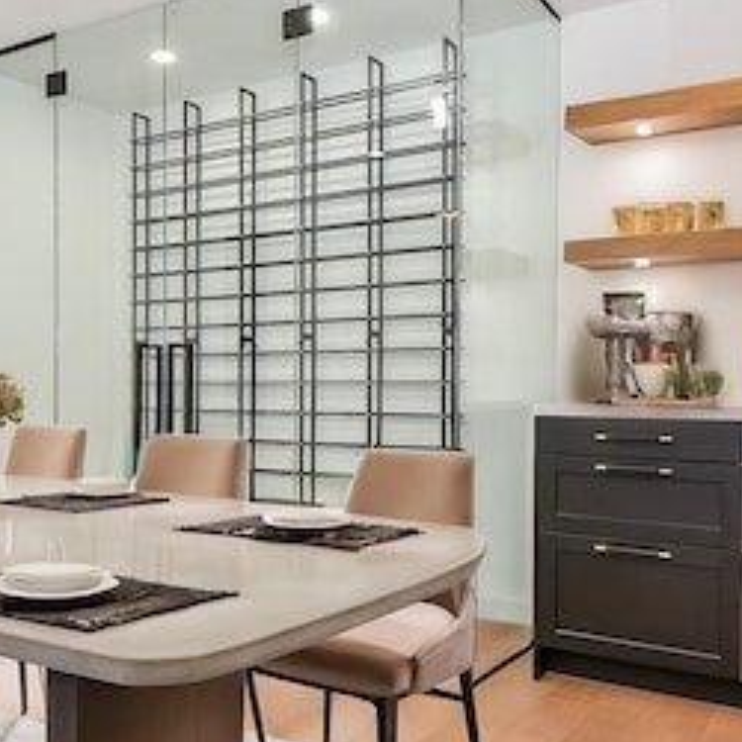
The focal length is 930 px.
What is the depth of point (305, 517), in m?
2.059
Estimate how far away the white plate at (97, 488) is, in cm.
268.4
